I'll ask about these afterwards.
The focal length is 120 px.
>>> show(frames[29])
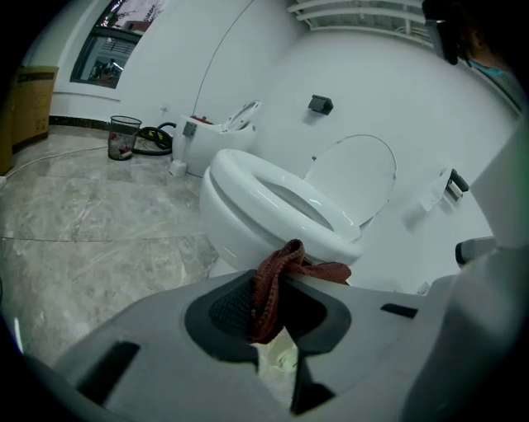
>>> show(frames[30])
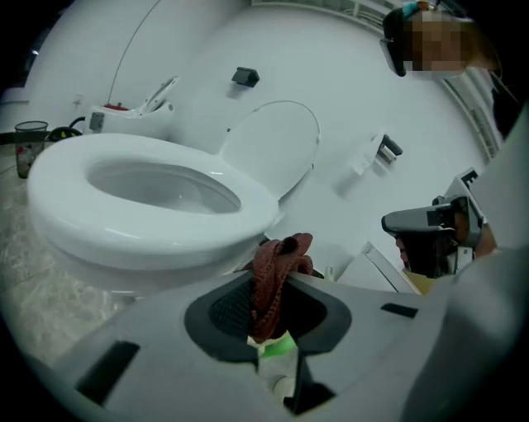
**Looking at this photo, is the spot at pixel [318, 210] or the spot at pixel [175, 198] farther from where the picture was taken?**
spot at pixel [318, 210]

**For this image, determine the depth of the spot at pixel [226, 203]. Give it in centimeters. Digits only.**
37.5

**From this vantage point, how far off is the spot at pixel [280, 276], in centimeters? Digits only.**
9.2

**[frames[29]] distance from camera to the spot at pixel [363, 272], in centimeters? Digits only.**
66.3

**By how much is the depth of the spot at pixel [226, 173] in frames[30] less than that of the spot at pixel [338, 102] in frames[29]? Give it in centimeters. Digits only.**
37.5

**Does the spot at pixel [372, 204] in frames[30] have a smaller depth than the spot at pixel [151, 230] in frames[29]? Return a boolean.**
False

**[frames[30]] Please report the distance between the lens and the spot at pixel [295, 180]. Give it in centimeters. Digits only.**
42.9

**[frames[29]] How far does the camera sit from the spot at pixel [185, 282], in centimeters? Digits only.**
34.7

